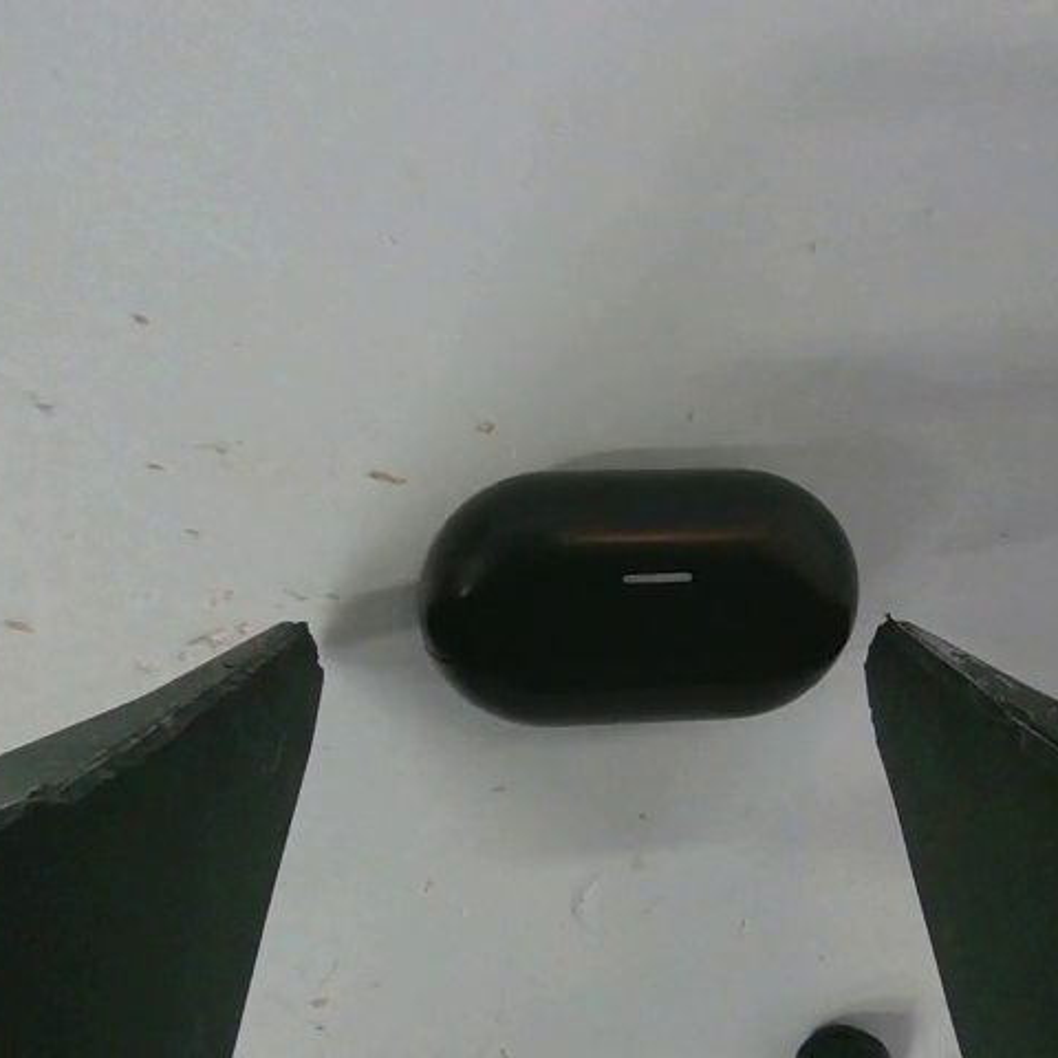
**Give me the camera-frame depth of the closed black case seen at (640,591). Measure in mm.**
Approximately 137 millimetres.

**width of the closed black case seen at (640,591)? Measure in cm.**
That'd be about 3.9 centimetres.

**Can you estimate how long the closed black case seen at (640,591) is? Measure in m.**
Approximately 0.066 metres.

